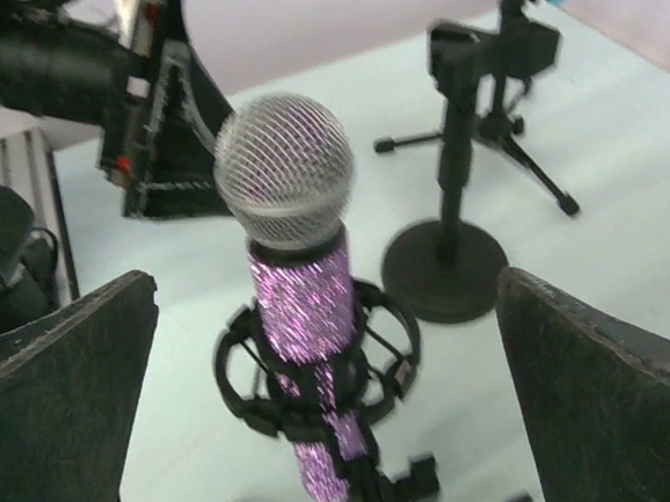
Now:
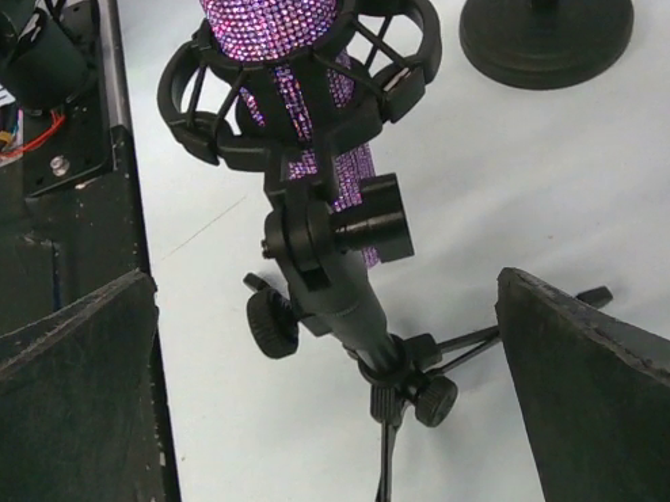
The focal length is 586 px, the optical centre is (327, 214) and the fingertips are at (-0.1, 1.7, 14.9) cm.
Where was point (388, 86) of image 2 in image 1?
[396, 375]
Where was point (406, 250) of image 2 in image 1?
[434, 501]
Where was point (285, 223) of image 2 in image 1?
[365, 494]
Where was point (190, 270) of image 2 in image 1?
out of view
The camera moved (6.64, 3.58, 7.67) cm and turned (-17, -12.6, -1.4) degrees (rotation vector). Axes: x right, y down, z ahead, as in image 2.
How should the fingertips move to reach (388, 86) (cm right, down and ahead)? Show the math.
Match in image 1: (396, 375)
Lens distortion: small
Corrected for the turn = (396, 375) rotated by (17, 12.6, 1.4) degrees = (526, 203)
Disparity in x = 526 - 388 = 138 px
Pixels from centre = 526 - 327 = 199 px
Depth = (focal length * move right - pixels from centre * move ahead) / disparity = (586 * 6.64 - 199 * 7.67) / 138 = (3891.04 - 1526.33) / 138 = 2364.71 / 138 = 17.1 cm
Right of the camera = (x - centre x) * depth / focal length = (388 - 327) * 17.1 / 586 = 1.8 cm
Down from the camera = (y - centre y) * depth / focal length = (86 - 214) * 17.1 / 586 = -3.7 cm
Offset = (right, down, depth) - fingertips = (1.8, -3.7, 17.1) - (-0.1, 1.7, 14.9) = (1.9, -5.4, 2.2) cm
Between the fingers? no
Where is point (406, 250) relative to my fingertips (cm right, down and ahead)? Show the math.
Match in image 1: (434, 501)
Lens distortion: small
Corrected for the turn = (434, 501) rotated by (17, 12.6, 1.4) degrees = (553, 322)
Disparity in x = 553 - 406 = 147 px
Pixels from centre = 553 - 327 = 226 px
Depth = (focal length * move right - pixels from centre * move ahead) / disparity = (586 * 6.64 - 226 * 7.67) / 147 = (3891.04 - 1733.42) / 147 = 2157.62 / 147 = 14.7 cm
Right of the camera = (x - centre x) * depth / focal length = (406 - 327) * 14.7 / 586 = 2.0 cm
Down from the camera = (y - centre y) * depth / focal length = (250 - 214) * 14.7 / 586 = 0.9 cm
Offset = (right, down, depth) - fingertips = (2.0, 0.9, 14.7) - (-0.1, 1.7, 14.9) = (2.1, -0.8, -0.2) cm
Between the fingers? maybe
